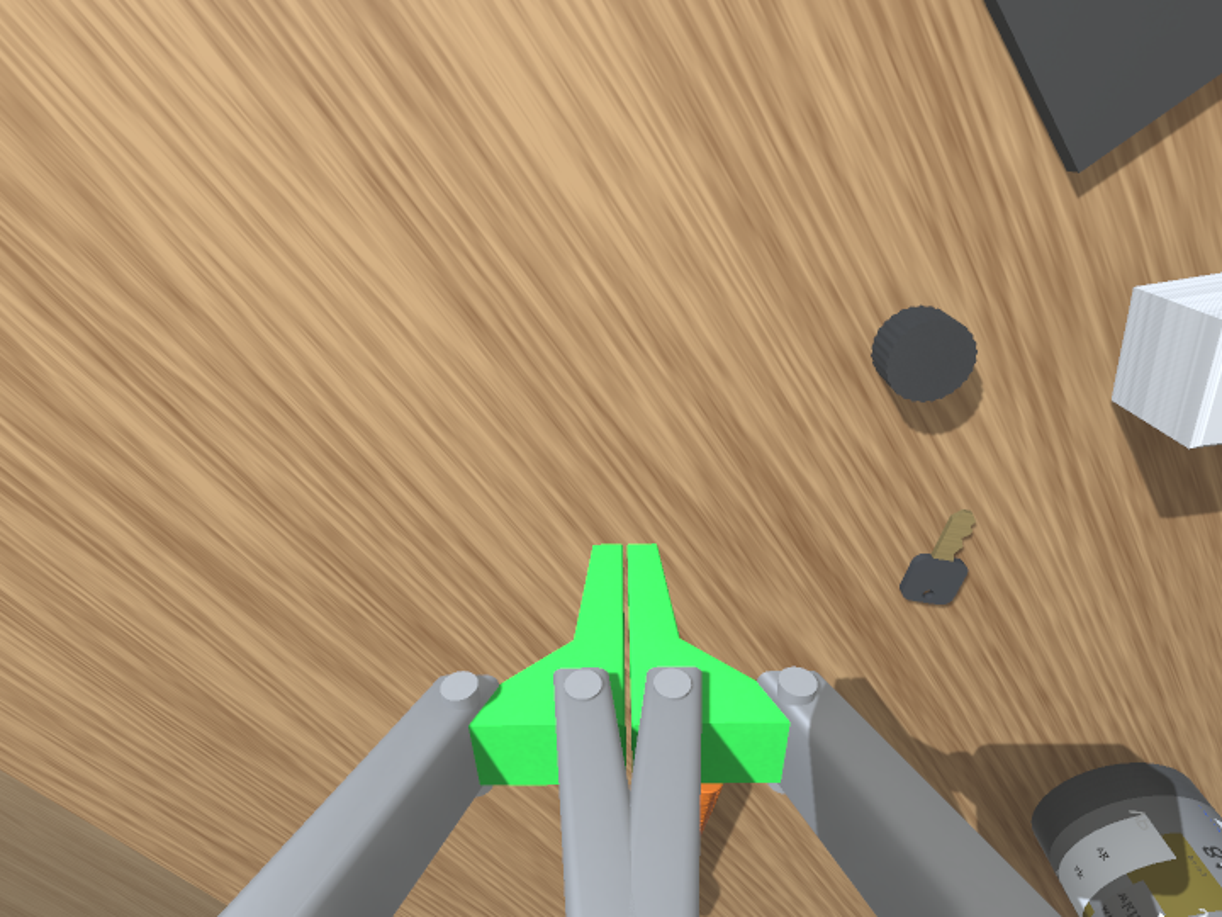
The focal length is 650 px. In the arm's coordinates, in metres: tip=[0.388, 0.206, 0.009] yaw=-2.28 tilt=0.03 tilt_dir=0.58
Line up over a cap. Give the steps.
Cap: at (924, 354)
Spot straight below the gripper: (631, 365)
Error right in the image ≈ 0.081 m
Error up in the image ≈ 0.007 m
Image right, in the arm's axes = (cos(yaw), sin(yaw)) = (cos(-2.28), sin(-2.28)) = (-0.651, -0.759)
Image up, in the arm's axes = (-sin(yaw), cos(yaw)) = (0.759, -0.651)
Move = error right × image right + error up × image up = 0.081 × (-0.651, -0.759) + 0.007 × (0.759, -0.651) = (-0.047, -0.066) m
Target = tip + move = (0.388, 0.206) + (-0.047, -0.066) = (0.341, 0.140) m
Length of the move = √((-0.047)² + (-0.066)²) = 0.081 m
Lined up before the move (within 0.02 m)? 0.081 ≥ 0.02, so no
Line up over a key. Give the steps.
Key: at (939, 564)
Spot straight below the gripper: (631, 365)
Error right in the image ≈ 0.106 m
Error up in the image ≈ -0.073 m
Image right, in the arm's axes = (cos(yaw), sin(yaw)) = (cos(-2.28), sin(-2.28)) = (-0.651, -0.759)
Image up, in the arm's axes = (-sin(yaw), cos(yaw)) = (0.759, -0.651)
Move = error right × image right + error up × image up = 0.106 × (-0.651, -0.759) + (-0.073) × (0.759, -0.651) = (-0.124, -0.033) m
Target = tip + move = (0.388, 0.206) + (-0.124, -0.033) = (0.264, 0.173) m
Length of the move = √((-0.124)² + (-0.033)²) = 0.128 m
Lined up before the move (within 0.02 m)? 0.128 ≥ 0.02, so no
